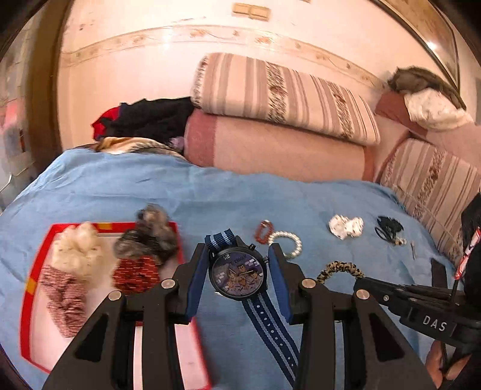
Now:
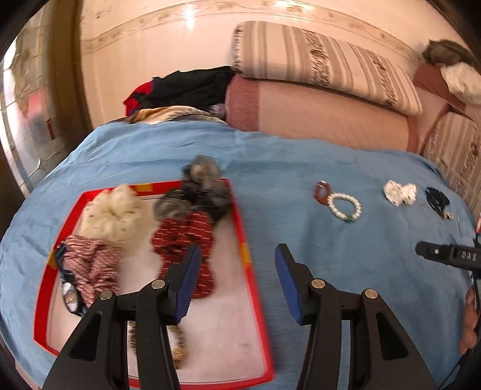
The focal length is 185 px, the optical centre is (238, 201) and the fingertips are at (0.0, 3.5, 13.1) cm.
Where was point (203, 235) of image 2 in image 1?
[152, 276]
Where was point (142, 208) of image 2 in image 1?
[103, 246]
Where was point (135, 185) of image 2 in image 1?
[97, 223]
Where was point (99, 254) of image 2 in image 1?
[69, 286]
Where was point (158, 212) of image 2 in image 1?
[117, 251]
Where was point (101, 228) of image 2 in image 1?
[70, 263]
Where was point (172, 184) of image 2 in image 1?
[128, 225]
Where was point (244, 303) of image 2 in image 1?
[188, 330]
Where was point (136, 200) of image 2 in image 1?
[98, 238]
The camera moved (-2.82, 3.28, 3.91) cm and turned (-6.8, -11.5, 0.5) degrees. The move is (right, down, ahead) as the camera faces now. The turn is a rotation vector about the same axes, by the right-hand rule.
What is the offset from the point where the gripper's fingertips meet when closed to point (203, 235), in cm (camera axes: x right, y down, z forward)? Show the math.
Same point in image 1: (152, 276)
Lens distortion: too large to triangulate
Depth by eye ~ 18.0 cm
Right of the camera = (x - centre x) * depth / focal length = (203 - 238) * 18.0 / 185 = -3.4 cm
Down from the camera = (y - centre y) * depth / focal length = (235 - 201) * 18.0 / 185 = 3.3 cm
Offset = (right, down, depth) - fingertips = (-3.4, 3.3, 18.0) - (0.0, 3.5, 13.1) = (-3.4, -0.2, 4.9) cm
Would closing now pinch that exact spot? no
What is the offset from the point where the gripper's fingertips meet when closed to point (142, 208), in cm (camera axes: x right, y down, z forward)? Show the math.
Same point in image 1: (103, 246)
Lens distortion: too large to triangulate
Depth by eye ~ 23.3 cm
Right of the camera ~ -13.5 cm
Down from the camera ~ 1.1 cm
Offset = (right, down, depth) - fingertips = (-13.5, 1.1, 23.3) - (0.0, 3.5, 13.1) = (-13.5, -2.4, 10.2) cm
Would closing now pinch that exact spot? no
